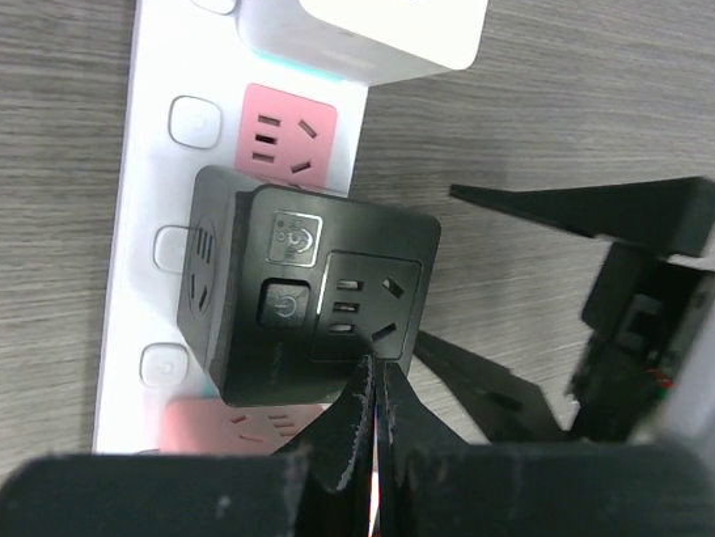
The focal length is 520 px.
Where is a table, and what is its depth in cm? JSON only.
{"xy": [49, 64], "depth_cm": 16.4}
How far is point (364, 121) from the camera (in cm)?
22.4
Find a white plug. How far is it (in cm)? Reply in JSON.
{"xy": [389, 25], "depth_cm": 12.9}
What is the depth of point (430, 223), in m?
0.149
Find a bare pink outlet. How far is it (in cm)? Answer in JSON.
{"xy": [284, 131], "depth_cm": 17.8}
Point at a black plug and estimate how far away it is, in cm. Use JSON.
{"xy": [297, 294], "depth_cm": 13.3}
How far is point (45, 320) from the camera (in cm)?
18.4
